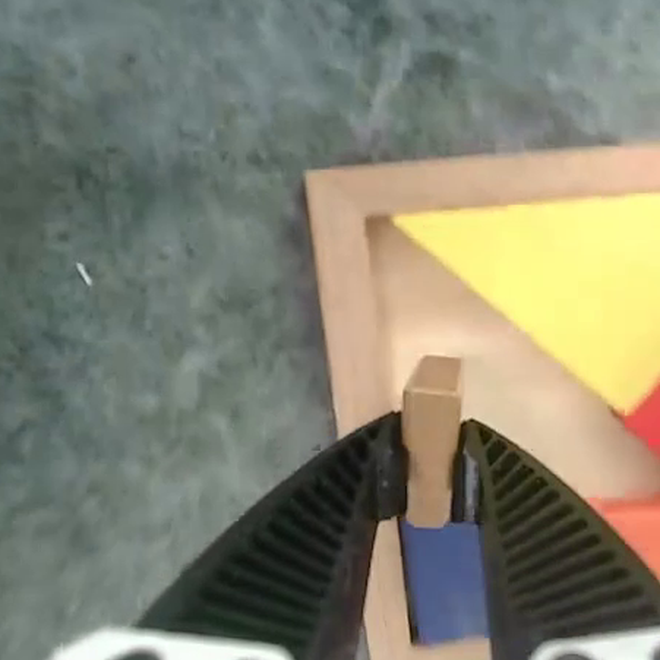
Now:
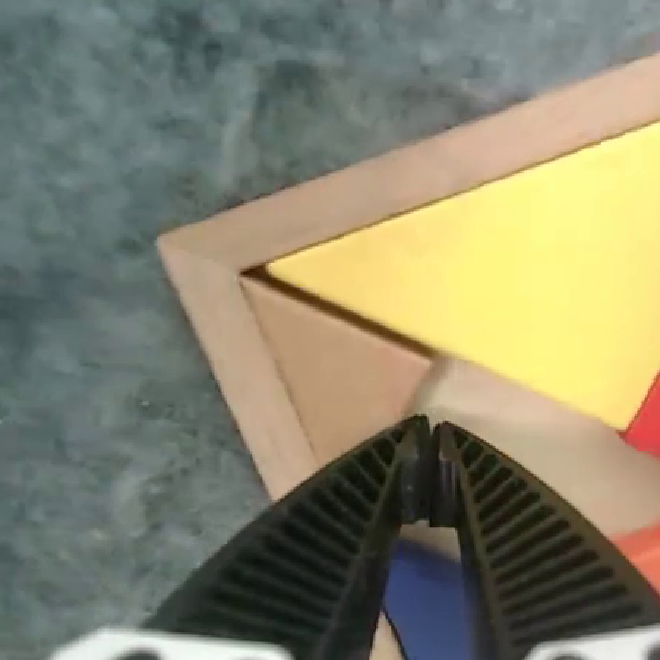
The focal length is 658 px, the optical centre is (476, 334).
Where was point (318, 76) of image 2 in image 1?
[458, 71]
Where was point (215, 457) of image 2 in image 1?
[273, 360]
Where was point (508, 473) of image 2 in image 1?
moved
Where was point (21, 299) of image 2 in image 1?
[149, 179]
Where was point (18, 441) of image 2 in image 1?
[103, 300]
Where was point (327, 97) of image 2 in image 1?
[459, 90]
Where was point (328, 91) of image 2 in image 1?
[462, 86]
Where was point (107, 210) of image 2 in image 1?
[250, 126]
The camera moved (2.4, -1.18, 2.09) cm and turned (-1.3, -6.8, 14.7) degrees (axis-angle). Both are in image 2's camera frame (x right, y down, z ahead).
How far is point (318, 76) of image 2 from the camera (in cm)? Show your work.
Same point in image 1: (458, 71)
Lens distortion: small
With the camera's turn undone = (458, 71) rotated by (1.3, 6.8, -14.7) degrees = (467, 58)
Parallax in x = 467 - 318 = 149 px
Pixels from centre = 467 - 476 = -9 px
Depth = (focal length · move right - pixels from centre · move ahead) / parallax = (658 · 2.4 - (-9) · 2.09) / 149 = (1579.2 - (-18.81)) / 149 = 1598.01 / 149 = 10.7 cm
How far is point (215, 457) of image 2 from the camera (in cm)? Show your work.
Same point in image 1: (273, 360)
Lens distortion: small
With the camera's turn undone = (273, 360) rotated by (1.3, 6.8, -14.7) degrees = (366, 384)
Parallax in x = 366 - 215 = 151 px
Pixels from centre = 366 - 476 = -110 px
Depth = (focal length · move right - pixels from centre · move ahead) / parallax = (658 · 2.4 - (-110) · 2.09) / 151 = (1579.2 - (-229.9)) / 151 = 1809.1 / 151 = 12.0 cm
